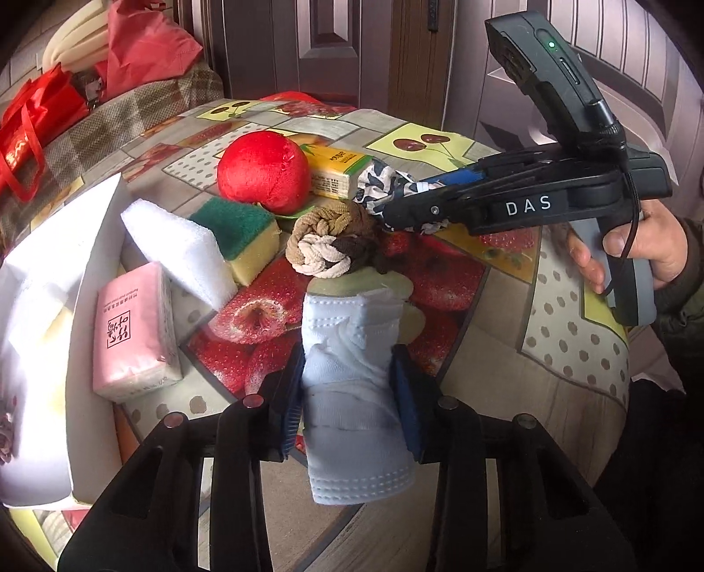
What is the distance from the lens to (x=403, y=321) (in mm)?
141

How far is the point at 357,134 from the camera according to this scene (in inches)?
11.90

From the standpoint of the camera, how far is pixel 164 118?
1.554 feet

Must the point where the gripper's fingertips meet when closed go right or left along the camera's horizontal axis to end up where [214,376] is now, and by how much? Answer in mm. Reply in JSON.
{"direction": "left", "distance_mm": 66}

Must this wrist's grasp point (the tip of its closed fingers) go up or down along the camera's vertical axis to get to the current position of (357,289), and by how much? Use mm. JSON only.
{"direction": "up", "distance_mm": 34}

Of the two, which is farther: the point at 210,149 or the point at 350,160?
the point at 210,149

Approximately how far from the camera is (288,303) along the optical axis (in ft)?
0.477

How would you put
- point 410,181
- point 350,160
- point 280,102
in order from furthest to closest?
point 280,102
point 350,160
point 410,181

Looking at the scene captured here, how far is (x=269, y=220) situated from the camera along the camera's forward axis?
152 millimetres

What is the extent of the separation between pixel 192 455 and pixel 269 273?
4.55 inches

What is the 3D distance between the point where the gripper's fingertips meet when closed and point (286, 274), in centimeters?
6.3

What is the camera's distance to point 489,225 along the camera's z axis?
0.349ft

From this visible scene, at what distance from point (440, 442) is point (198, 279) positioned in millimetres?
123

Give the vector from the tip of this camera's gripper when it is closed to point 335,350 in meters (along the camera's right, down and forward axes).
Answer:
(-0.004, -0.012, -0.031)

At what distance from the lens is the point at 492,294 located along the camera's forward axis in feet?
0.504

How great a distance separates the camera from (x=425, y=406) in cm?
7.7

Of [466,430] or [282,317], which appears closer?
[466,430]

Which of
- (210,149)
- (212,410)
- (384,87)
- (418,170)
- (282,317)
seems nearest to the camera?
(212,410)

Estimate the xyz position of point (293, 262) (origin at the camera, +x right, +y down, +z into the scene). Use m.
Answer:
(-0.029, -0.014, 0.141)

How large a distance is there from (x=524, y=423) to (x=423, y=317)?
0.279ft

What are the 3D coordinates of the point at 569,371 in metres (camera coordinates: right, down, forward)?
(0.133, 0.050, 0.117)

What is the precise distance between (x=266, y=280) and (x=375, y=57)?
25.69 inches

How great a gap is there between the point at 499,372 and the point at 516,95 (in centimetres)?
57.4

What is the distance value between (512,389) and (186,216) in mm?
271

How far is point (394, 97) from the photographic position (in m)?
0.434

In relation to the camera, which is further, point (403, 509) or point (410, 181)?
point (410, 181)

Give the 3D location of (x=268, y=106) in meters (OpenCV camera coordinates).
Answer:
(-0.148, -0.336, 0.406)
